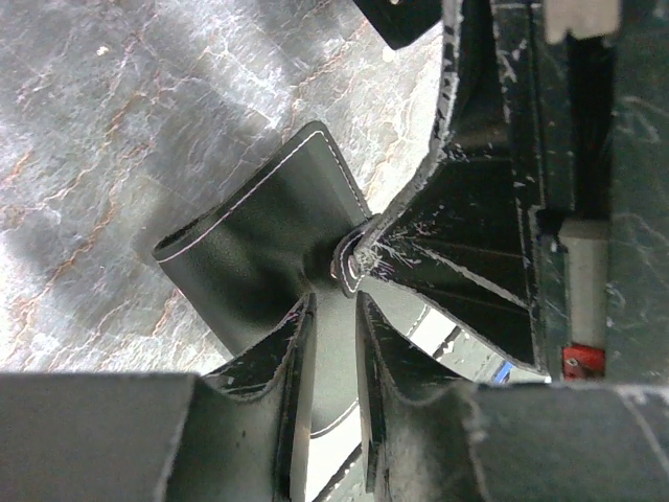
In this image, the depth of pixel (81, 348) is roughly 12.7 centimetres.
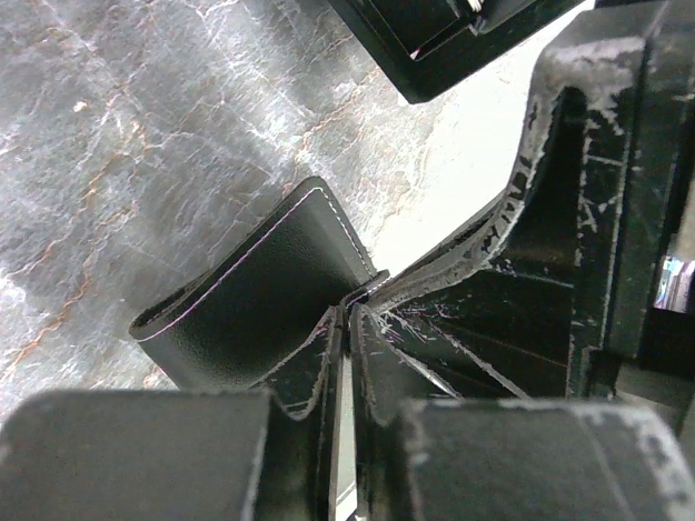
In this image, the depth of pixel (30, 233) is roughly 10.9 centimetres.
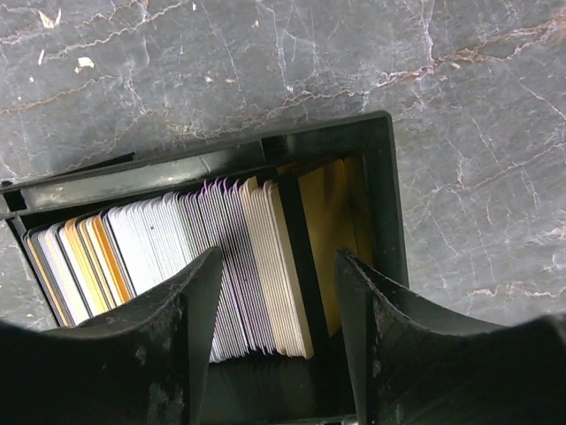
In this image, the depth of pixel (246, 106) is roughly 17.7 centimetres.
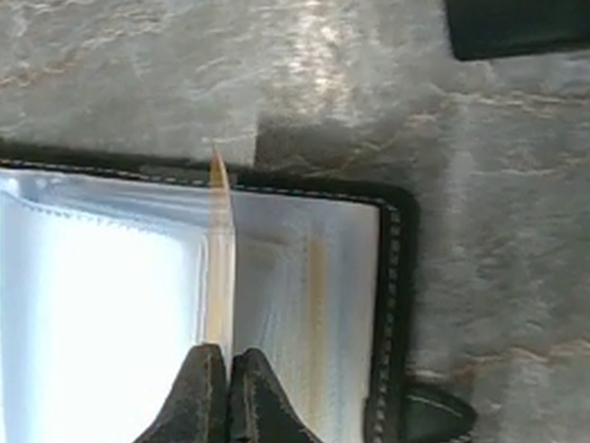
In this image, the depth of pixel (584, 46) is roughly 11.1 centimetres.
